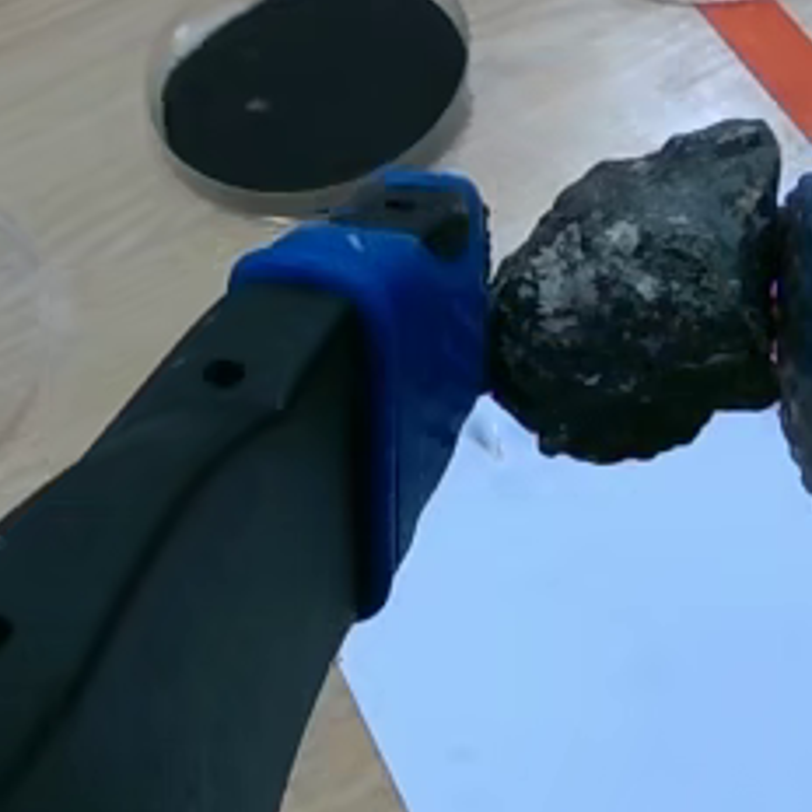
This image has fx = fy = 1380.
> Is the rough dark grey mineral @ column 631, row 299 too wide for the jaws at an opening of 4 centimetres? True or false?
false
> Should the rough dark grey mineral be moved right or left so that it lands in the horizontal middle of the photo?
left
